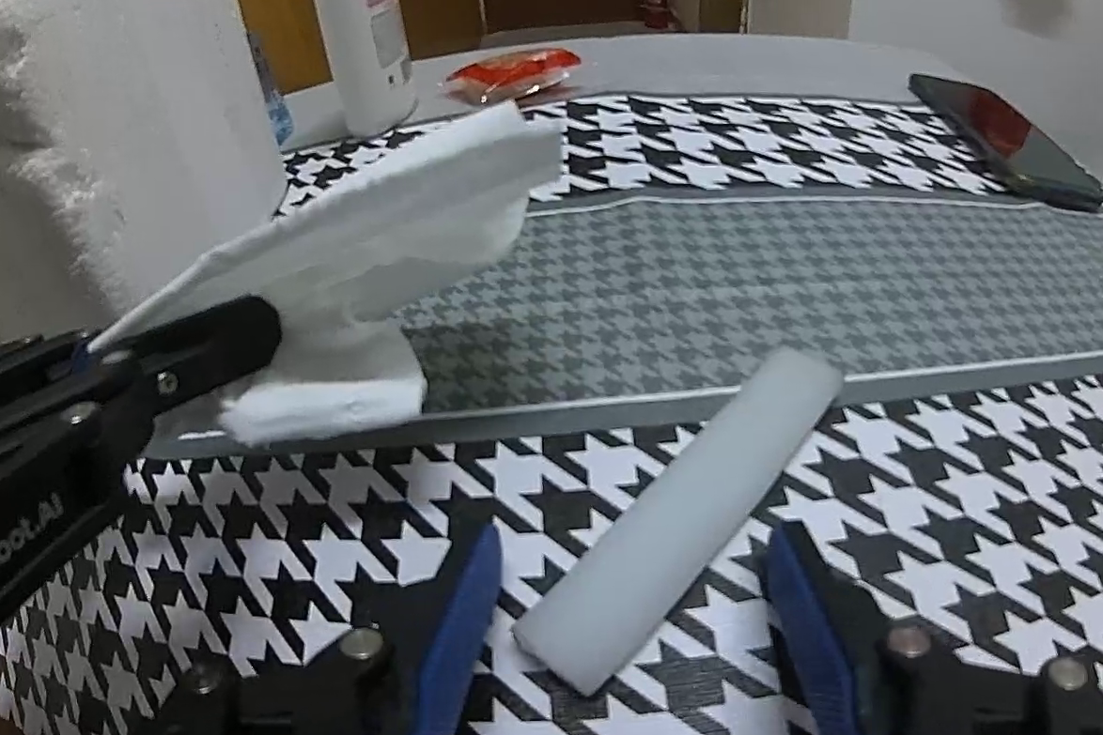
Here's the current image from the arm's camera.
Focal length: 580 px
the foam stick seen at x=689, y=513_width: 2.3 cm.
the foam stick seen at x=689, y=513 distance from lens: 12.5 cm.
